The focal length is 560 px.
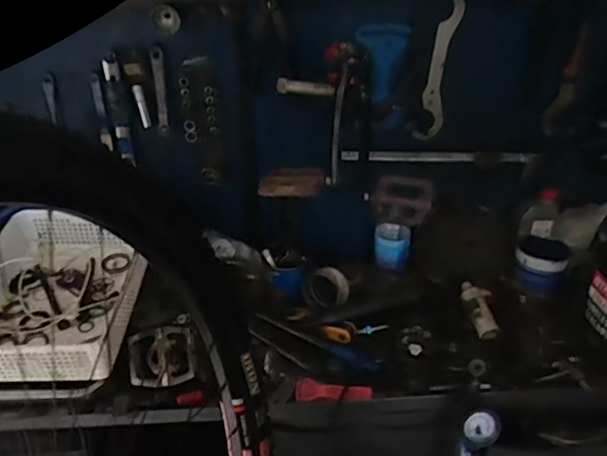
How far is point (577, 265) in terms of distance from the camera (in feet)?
3.630

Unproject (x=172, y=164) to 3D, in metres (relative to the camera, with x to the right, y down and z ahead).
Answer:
(-0.256, -0.125, 1.088)

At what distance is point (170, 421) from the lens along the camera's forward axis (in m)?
0.838

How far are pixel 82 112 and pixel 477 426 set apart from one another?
0.880m

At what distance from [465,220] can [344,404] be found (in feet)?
1.647

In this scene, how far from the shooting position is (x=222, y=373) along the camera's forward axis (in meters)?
0.681

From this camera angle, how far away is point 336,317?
1027 millimetres

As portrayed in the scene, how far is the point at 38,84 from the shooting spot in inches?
40.67

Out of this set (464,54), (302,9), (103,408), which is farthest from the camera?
(464,54)

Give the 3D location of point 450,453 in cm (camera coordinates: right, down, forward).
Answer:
(25.0, 38.4, 94.9)

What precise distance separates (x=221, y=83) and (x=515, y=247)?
0.672 m

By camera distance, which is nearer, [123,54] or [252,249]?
[123,54]

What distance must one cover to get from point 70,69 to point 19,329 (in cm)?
47.2

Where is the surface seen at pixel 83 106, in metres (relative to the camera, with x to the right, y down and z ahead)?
(-0.416, -0.229, 1.050)

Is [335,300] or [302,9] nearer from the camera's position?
[302,9]

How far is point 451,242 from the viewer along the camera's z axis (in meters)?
1.170

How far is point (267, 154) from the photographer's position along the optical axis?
3.757ft

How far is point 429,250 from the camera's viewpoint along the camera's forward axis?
3.863 ft

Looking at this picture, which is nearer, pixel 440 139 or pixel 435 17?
pixel 435 17

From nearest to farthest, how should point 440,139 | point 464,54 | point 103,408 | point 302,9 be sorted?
point 103,408, point 302,9, point 464,54, point 440,139

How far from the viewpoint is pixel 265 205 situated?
3.920 feet

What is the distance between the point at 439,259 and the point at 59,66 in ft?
2.725

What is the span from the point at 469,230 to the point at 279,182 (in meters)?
0.512
